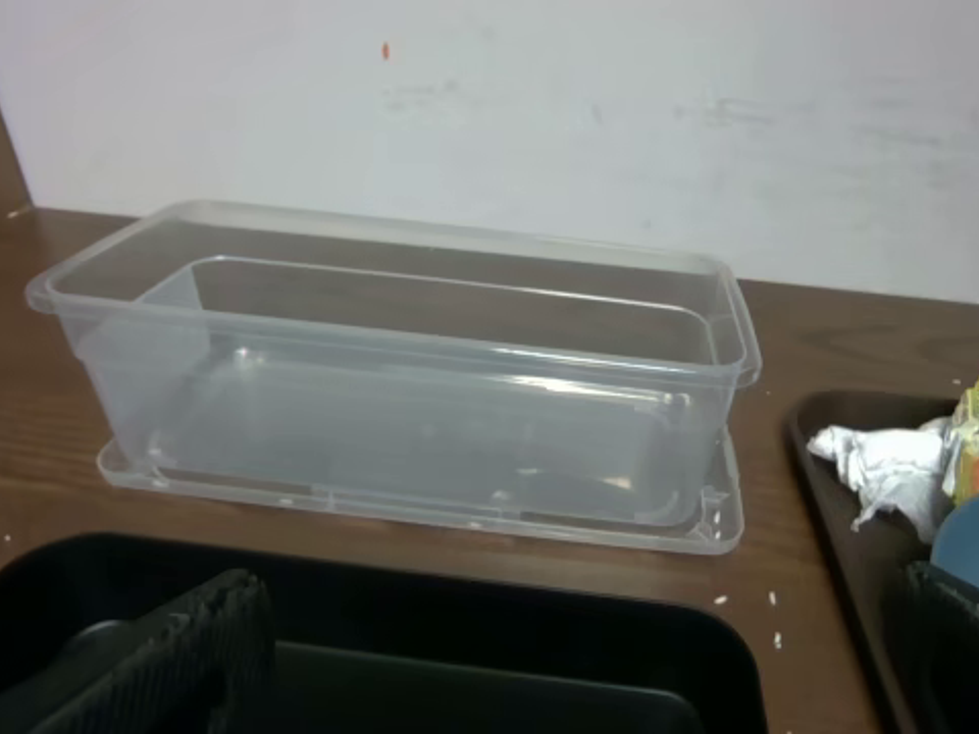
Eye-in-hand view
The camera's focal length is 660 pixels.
Input: Tell me whether the black tray at (x=413, y=653) is left or right of the end effector.
Output: left
Input: Is moving up or moving down in the wrist cam view what aims the gripper at the black tray at (x=413, y=653)?
Output: down
